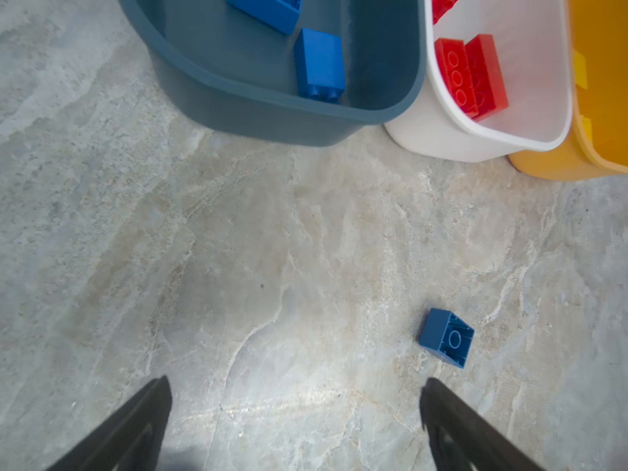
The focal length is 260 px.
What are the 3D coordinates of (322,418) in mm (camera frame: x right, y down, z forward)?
(5, 121, 186)

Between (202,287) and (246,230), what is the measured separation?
0.044 metres

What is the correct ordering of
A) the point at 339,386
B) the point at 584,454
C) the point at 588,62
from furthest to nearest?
the point at 588,62 > the point at 584,454 > the point at 339,386

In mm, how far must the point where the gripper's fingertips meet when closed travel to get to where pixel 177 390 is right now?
97

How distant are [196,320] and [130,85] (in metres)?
0.139

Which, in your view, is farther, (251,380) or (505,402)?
(505,402)

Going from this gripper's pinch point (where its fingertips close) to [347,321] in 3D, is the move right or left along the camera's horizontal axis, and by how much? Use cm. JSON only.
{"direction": "right", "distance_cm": 3.3}

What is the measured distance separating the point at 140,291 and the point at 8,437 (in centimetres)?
8.3

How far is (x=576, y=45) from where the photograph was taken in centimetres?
36.6

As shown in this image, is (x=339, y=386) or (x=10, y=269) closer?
(x=10, y=269)

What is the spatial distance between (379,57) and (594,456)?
0.474 m

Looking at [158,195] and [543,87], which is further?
[543,87]

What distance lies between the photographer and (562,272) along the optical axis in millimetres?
335

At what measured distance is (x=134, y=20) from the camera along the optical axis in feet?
0.323

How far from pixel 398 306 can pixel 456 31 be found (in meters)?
0.268

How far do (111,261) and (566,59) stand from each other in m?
0.373

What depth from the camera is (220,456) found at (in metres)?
0.155

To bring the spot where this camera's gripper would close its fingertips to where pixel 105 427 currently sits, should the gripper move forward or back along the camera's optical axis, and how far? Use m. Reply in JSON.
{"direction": "back", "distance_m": 0.028}

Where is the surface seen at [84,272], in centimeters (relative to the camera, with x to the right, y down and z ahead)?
(-12.5, 1.9, 13.4)

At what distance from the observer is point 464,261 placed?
0.264 m

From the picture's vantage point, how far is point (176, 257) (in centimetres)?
15.5

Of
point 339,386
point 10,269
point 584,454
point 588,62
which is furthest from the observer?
point 588,62

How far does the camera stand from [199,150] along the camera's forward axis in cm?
16.7

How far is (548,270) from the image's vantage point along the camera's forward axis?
324 mm

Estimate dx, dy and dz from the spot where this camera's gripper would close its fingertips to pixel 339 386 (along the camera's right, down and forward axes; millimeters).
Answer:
(26, 51, 101)

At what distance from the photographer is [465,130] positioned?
0.183 meters

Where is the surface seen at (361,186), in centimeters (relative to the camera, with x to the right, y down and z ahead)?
(3.8, -3.7, 22.0)
